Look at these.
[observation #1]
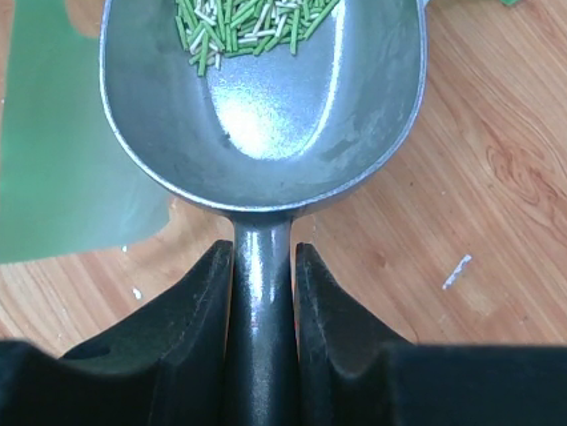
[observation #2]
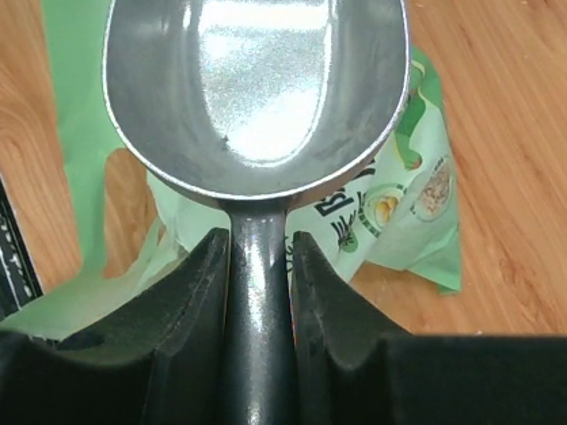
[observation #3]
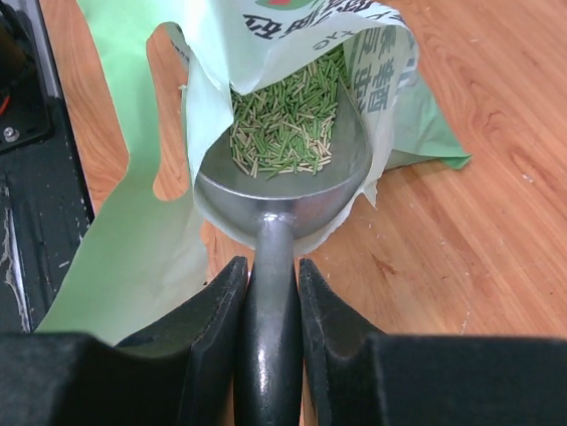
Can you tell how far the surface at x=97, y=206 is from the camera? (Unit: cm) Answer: Estimated at 35.1 centimetres.
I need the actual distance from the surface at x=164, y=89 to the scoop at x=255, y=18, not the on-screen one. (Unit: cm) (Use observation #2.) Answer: roughly 3.8 centimetres
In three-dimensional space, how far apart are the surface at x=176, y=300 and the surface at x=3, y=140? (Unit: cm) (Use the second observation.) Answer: It comes to 35.6 centimetres.
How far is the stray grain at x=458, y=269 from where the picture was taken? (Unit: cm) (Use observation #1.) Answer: About 31.2 centimetres from the camera.
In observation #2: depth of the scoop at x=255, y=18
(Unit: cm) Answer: 16.2 centimetres, roughly.
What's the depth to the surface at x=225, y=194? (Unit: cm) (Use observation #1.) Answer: Looks like 12.7 centimetres.
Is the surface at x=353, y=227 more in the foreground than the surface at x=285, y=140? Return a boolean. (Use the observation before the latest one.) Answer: false
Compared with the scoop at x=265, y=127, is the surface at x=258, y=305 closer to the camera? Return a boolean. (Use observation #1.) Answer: true
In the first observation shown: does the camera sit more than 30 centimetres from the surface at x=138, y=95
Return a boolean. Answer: false
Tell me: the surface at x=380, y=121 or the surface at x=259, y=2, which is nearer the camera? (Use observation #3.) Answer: The surface at x=380, y=121 is nearer.
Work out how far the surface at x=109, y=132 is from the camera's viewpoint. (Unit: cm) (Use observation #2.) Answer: It's roughly 24.5 centimetres from the lens.
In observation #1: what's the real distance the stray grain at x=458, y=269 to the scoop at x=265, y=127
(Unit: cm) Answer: It comes to 20.5 centimetres.
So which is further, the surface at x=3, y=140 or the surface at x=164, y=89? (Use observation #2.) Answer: The surface at x=3, y=140, it's more distant.
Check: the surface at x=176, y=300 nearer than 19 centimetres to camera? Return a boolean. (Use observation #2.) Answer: true
